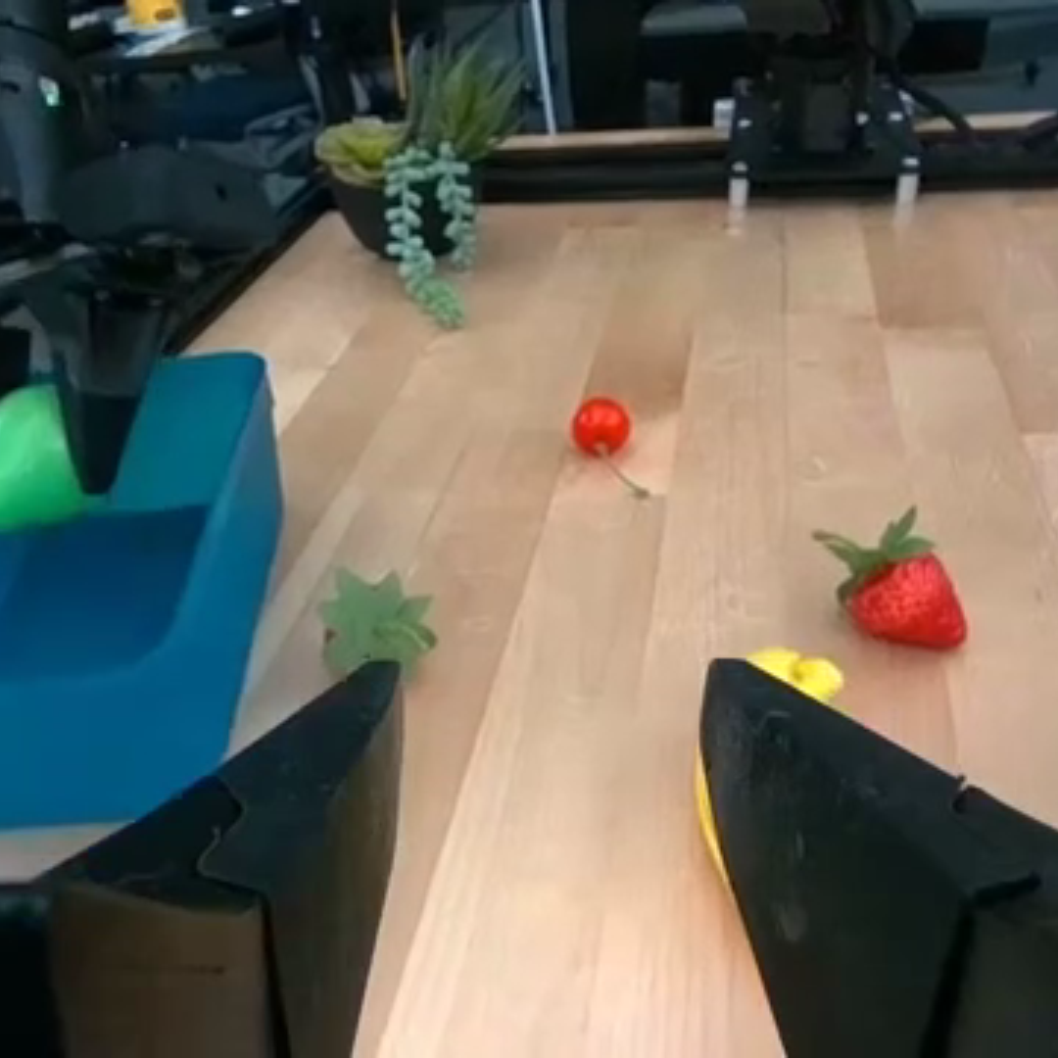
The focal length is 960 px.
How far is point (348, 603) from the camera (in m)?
0.308
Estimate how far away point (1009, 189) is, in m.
0.613
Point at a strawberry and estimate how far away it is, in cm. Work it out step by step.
Pixel: (897, 598)
Endpoints: (845, 606), (940, 567)
Apparent size = √((940 − 845)² + (606 − 567)²) = 103 px
Physical size ≈ 3.1 cm
Depth = focal length × physical size / apparent size = 960 × 3.1 / 103 = 28.9 cm
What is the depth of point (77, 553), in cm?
39.2
